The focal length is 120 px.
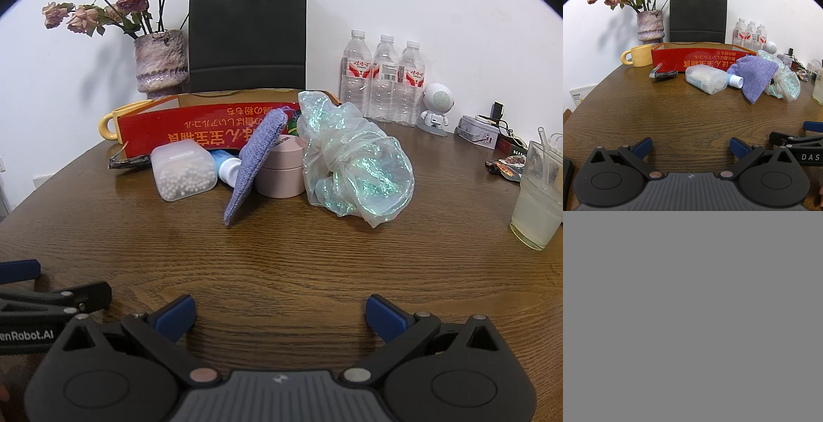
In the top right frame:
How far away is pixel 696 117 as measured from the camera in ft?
0.652

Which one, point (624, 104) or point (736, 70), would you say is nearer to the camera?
point (624, 104)

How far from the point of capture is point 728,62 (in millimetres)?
326

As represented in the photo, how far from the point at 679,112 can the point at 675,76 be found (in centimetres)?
16.1

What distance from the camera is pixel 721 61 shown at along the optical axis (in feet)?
1.062

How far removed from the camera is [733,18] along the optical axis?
49.5cm

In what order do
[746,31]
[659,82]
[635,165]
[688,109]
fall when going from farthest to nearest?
[746,31] > [659,82] > [688,109] > [635,165]

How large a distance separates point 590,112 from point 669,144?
20.9 centimetres

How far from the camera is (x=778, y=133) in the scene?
0.435 ft

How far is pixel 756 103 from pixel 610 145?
0.279 m

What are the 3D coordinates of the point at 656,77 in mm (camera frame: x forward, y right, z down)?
(283, -87, -79)

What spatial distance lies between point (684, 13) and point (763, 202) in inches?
22.99

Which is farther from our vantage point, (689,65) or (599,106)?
(689,65)

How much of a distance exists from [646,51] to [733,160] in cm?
43.8

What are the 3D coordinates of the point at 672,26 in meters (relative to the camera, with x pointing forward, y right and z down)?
(0.434, -0.084, -0.362)

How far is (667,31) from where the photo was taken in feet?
1.729

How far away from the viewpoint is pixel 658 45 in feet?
1.229

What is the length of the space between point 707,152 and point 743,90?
0.173 metres

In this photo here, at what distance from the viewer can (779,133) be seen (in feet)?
0.434

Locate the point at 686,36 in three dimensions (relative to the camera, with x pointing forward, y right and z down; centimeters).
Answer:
(46.6, -2.3, -32.5)

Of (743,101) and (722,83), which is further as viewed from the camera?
(722,83)

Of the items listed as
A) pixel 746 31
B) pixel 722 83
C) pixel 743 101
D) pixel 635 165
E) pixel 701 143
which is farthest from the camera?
pixel 746 31

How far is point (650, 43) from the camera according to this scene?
0.478 meters
